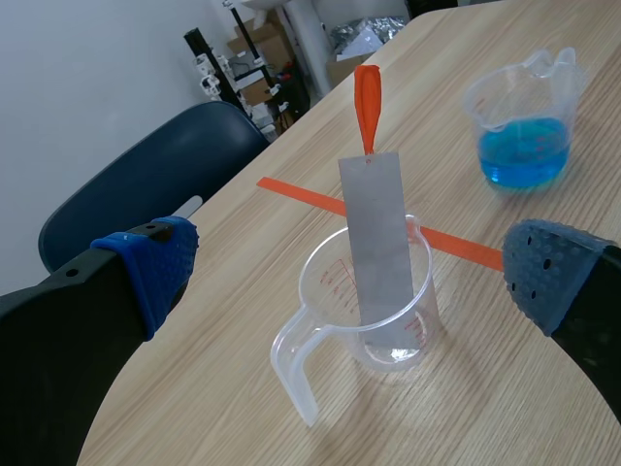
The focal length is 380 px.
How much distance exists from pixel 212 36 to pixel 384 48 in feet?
5.568

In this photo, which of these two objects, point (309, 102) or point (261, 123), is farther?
point (309, 102)

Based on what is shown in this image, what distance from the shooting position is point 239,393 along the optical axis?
0.328 meters

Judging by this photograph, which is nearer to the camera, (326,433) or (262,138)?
(326,433)

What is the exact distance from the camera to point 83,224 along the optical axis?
618 millimetres

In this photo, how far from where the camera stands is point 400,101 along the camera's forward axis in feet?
1.864

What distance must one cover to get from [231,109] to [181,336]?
465 mm

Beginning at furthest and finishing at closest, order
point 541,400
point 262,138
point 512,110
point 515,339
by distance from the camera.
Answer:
point 262,138 > point 512,110 > point 515,339 > point 541,400

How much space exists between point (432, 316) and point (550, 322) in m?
0.174

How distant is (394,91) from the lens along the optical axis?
0.597 m

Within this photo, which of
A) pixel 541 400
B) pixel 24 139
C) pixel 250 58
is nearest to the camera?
pixel 541 400

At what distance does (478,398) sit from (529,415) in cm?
3.0

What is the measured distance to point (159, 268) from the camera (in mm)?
101

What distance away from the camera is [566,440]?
219mm

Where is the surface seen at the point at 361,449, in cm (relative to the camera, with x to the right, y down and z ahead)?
(3.2, 14.3, 25.8)

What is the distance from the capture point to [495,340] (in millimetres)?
274

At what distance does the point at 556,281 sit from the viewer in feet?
0.290

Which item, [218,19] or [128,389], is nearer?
[128,389]

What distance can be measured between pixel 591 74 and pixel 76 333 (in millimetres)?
561

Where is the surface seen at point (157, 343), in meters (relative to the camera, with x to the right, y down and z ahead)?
(-0.169, 0.112, 0.412)

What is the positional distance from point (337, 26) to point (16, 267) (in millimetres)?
2156

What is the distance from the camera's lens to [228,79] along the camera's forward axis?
6.229ft

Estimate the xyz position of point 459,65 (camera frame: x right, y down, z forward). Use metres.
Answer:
(0.221, -0.265, 0.576)
